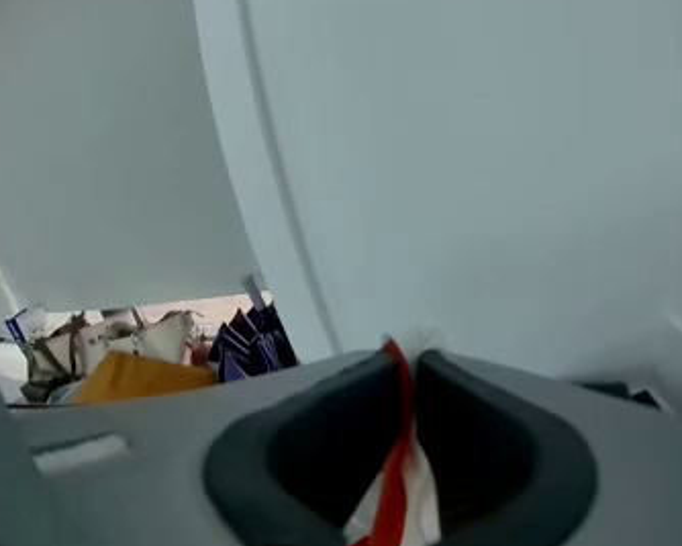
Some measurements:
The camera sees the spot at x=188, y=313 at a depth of 92.5 cm.
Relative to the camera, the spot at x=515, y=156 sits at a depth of 46.7 cm.
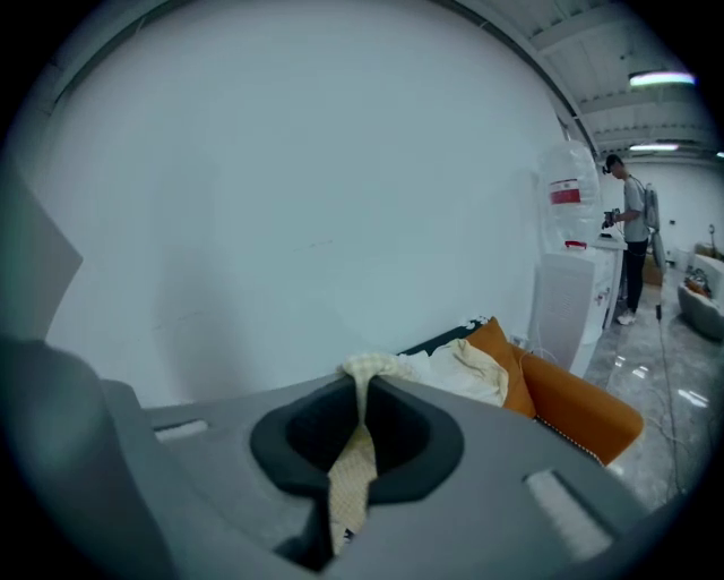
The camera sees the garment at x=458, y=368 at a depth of 37.6 cm.
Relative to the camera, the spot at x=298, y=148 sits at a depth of 32.1 cm.
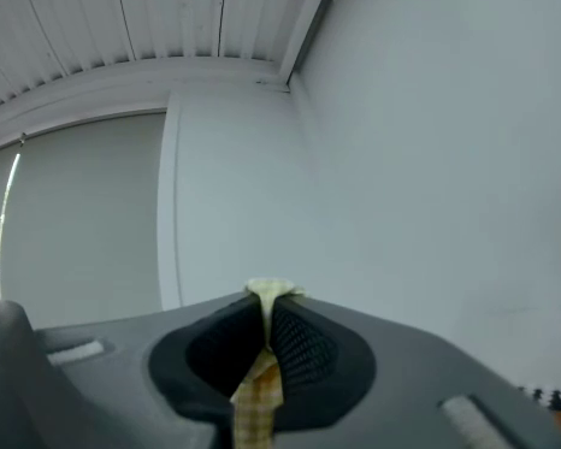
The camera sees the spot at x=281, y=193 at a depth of 109.7 cm.
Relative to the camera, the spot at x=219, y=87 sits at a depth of 117.0 cm.
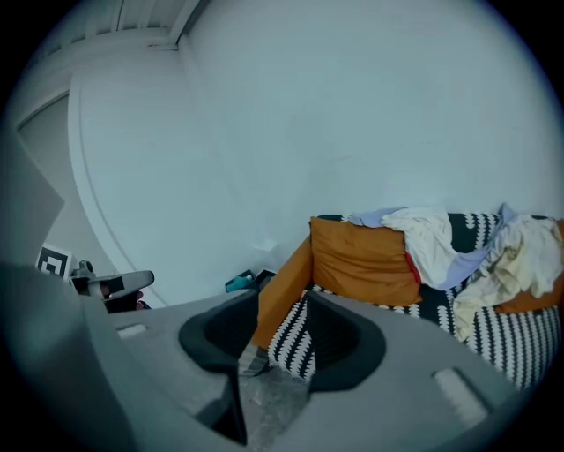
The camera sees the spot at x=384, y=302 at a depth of 42.2 cm.
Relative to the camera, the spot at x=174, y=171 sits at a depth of 72.9 cm.
